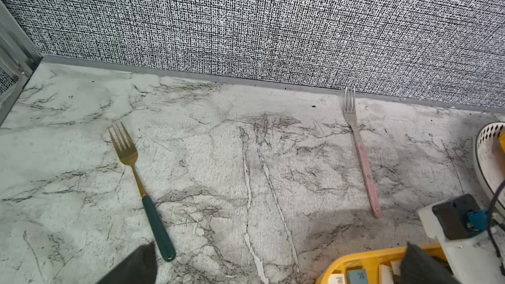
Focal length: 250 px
<question>How far left or right of the fingertips is the green-handled fork at <159, 232>?
A: right by 14 cm
B: left by 14 cm</question>
<answer>B</answer>
<question>How far am I from the pink-handled fork at <367, 172>, measured at the fingertips?
A: 34 cm
B: 17 cm</question>
<answer>A</answer>
<question>How far is the green-handled fork at <159, 232> beyond where the jaws currently end, along the gripper axis?
A: 21 cm
B: 15 cm
C: 7 cm
D: 11 cm</question>
<answer>B</answer>
